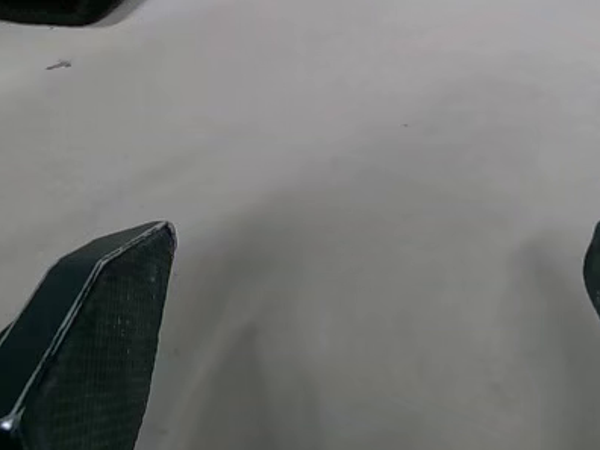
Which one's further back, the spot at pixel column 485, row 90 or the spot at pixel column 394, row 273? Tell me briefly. My answer is the spot at pixel column 485, row 90.
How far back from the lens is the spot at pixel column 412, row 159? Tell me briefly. It's roughly 15.8 cm from the lens.
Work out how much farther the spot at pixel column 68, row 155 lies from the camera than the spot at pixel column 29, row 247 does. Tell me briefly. Roughly 2.6 cm farther from the camera.
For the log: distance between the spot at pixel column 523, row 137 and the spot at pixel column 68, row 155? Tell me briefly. 12.7 cm or so.
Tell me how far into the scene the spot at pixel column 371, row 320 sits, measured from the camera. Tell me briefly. It's 12.3 cm away.
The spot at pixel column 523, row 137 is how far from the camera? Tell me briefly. I'd estimate 16.0 cm.
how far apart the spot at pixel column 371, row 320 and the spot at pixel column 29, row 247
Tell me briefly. Approximately 8.4 cm.
